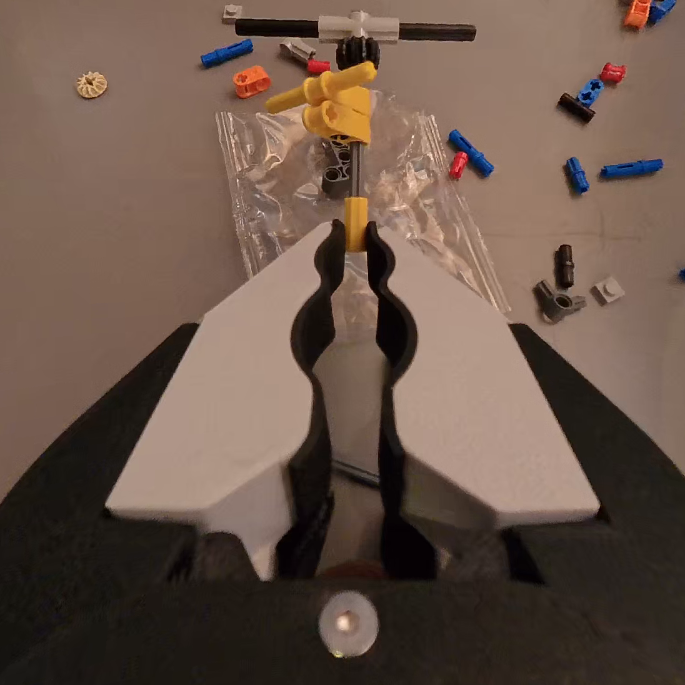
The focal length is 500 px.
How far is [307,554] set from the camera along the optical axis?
168 millimetres

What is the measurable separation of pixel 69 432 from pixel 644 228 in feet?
0.678

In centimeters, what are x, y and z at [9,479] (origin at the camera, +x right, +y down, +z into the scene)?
(-10.7, 4.2, 17.4)

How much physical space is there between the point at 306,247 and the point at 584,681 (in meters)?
0.089

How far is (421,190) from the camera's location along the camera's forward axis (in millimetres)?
197

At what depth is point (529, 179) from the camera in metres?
0.199

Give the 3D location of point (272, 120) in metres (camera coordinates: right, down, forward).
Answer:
(-0.030, -0.097, 0.205)

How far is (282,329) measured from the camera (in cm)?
9.3

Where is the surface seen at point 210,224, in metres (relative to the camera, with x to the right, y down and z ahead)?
(-0.052, -0.049, 0.196)

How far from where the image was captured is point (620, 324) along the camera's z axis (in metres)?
0.184

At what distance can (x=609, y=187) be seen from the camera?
197 mm

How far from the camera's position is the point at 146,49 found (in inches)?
8.57

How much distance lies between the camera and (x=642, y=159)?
0.201 meters

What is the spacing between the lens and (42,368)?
18.3 centimetres
